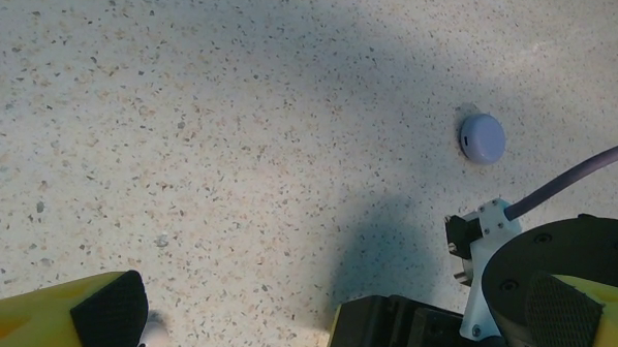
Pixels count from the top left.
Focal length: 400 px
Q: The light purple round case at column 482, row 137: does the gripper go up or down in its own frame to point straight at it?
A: down
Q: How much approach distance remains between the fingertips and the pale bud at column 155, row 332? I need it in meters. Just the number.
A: 0.081
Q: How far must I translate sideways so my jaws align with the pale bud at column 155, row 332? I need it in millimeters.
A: 100 left
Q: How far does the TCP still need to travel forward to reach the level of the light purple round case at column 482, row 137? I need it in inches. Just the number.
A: 10.6
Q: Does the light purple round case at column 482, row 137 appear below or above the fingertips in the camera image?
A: above
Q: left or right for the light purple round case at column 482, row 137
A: right
